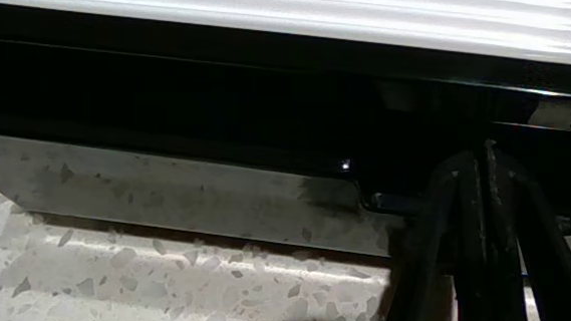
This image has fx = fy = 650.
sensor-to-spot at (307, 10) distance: 121 mm
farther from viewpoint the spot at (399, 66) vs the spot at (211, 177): The spot at (211, 177)
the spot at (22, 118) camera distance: 139 mm
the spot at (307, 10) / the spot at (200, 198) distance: 49 mm
